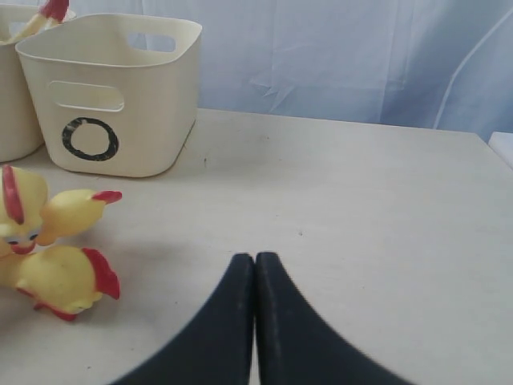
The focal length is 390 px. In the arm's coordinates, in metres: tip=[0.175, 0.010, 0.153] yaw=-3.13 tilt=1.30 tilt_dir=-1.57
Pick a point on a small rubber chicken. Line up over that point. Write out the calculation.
Small rubber chicken: pixel (65, 278)
Spot straight below the gripper: below the picture
Offset right in the picture ≈ -0.126 m
Offset up in the picture ≈ 0.116 m
Picture right, in the arm's axes = (cos(yaw), sin(yaw)) = (cos(-3.13), sin(-3.13)) = (-1.000, -0.012)
Picture up, in the arm's axes = (-sin(yaw), cos(yaw)) = (0.012, -1.000)
Move = offset right × picture right + offset up × picture up = -0.126 × (-1.000, -0.012) + 0.116 × (0.012, -1.000) = (0.127, -0.114) m
Target = tip + move = (0.175, 0.010) + (0.127, -0.114) = (0.302, -0.104) m
Distance to move = √(0.127² + (-0.114)²) = 0.171 m
Lined up before the move (within 0.02 m)? 0.171 ≥ 0.02, so no
